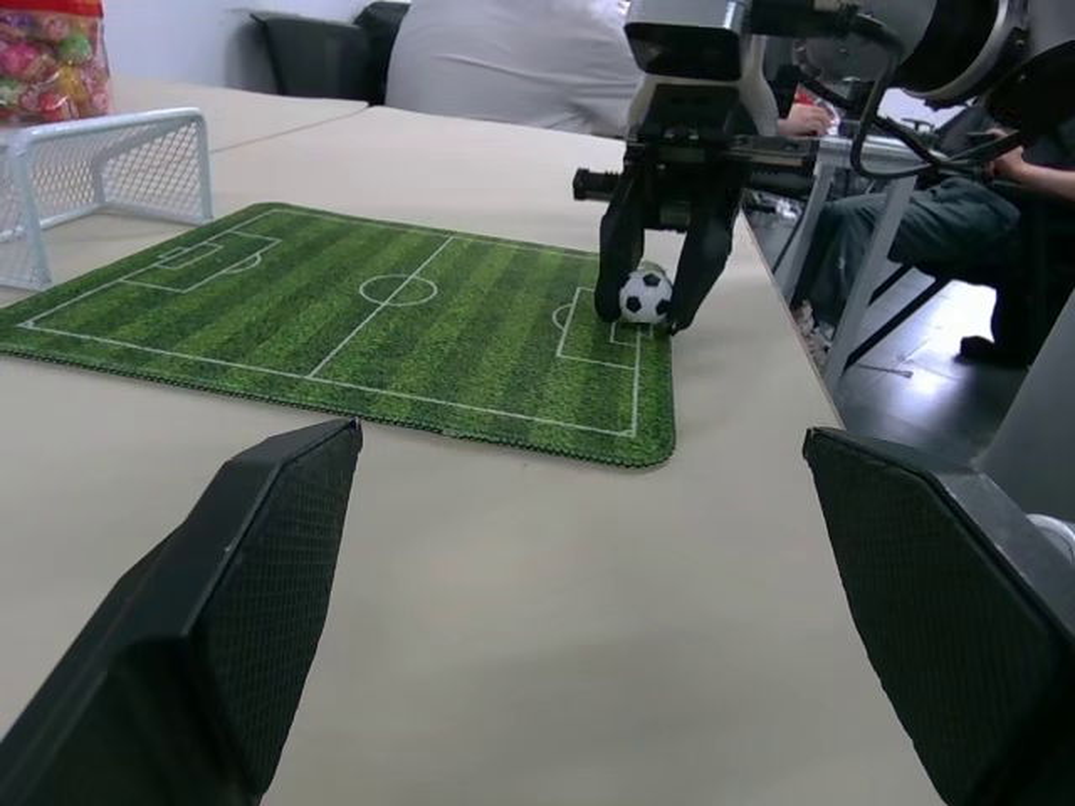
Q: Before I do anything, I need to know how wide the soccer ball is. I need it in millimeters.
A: roughly 21 mm
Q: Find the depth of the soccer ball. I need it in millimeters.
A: roughly 277 mm
